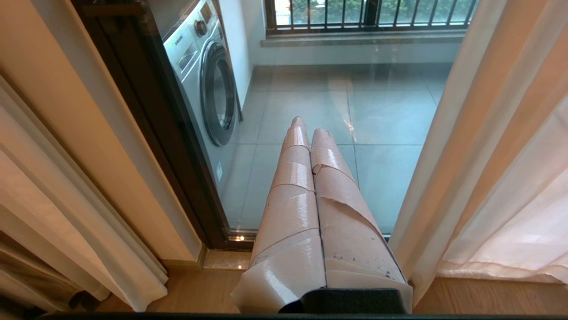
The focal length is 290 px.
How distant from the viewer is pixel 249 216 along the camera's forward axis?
1.188 meters

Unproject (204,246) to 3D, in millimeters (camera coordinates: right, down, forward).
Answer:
(-349, 347, 1273)

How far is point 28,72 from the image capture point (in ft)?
1.716

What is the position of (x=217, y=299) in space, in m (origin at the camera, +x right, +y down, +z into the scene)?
(-0.271, 0.534, 1.169)

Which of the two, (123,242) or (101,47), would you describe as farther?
(123,242)

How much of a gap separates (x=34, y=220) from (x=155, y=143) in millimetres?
319

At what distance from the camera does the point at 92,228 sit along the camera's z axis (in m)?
0.748

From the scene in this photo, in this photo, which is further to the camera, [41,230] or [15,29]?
[41,230]

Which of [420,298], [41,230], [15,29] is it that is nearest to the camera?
[15,29]

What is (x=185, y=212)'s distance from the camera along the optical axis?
1.054m

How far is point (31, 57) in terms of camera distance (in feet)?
1.648

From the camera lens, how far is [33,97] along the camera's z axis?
0.562 m

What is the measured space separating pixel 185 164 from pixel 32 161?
357 millimetres

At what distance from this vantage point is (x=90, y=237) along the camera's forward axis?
750 mm

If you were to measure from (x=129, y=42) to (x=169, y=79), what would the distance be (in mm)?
116

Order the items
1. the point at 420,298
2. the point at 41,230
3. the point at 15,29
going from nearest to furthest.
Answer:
the point at 15,29 → the point at 41,230 → the point at 420,298

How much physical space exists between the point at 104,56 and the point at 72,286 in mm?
937

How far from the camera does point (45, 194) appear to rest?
1.980 ft

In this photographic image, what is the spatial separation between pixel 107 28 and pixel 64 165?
0.315m

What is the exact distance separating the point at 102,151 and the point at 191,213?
0.449 metres

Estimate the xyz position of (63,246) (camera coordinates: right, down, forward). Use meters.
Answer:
(-0.572, 0.204, 0.744)

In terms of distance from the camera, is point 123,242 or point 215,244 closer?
point 123,242

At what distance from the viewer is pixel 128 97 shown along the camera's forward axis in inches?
25.95
